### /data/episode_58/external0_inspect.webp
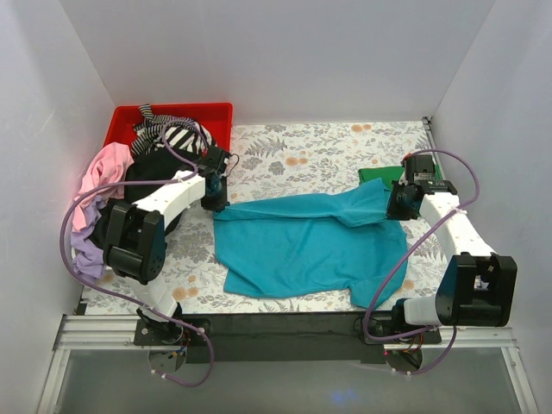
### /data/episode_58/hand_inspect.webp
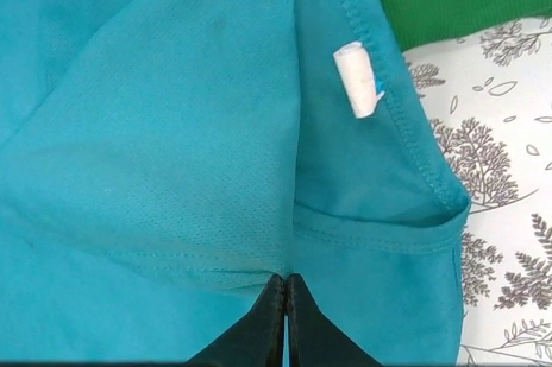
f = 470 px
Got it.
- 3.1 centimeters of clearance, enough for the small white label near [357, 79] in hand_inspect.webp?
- yes
